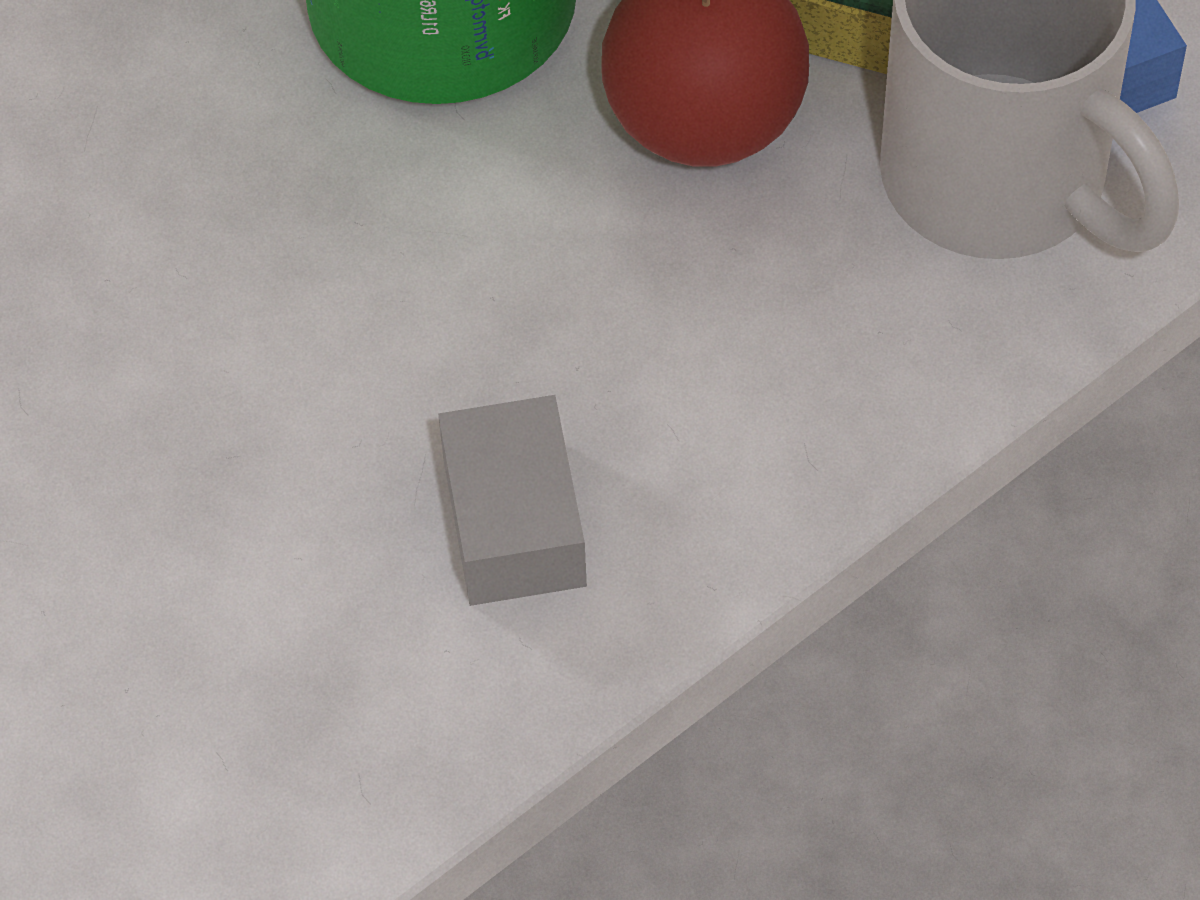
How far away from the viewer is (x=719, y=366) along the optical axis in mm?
1090

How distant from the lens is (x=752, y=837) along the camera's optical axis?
1888 mm

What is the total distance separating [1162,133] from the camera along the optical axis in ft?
3.71

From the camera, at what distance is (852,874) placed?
1.88 metres

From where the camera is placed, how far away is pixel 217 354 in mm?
1096

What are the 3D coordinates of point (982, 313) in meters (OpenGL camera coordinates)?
(0.117, 0.042, -1.098)

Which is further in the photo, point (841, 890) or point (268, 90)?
point (841, 890)

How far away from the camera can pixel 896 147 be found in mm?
1093

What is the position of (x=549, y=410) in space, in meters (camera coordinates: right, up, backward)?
(-0.015, 0.012, -1.052)

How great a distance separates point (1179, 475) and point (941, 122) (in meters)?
0.97

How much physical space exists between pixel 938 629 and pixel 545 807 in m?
0.94

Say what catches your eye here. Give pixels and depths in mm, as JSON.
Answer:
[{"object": "mug", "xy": [1016, 138], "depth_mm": 1052}]

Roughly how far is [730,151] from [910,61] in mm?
74

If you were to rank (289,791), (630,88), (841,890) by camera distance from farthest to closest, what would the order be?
(841,890), (630,88), (289,791)

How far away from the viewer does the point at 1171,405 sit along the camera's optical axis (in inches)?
79.42

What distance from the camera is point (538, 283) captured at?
110.6cm

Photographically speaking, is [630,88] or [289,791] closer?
[289,791]

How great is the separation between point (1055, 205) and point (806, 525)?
0.13 meters
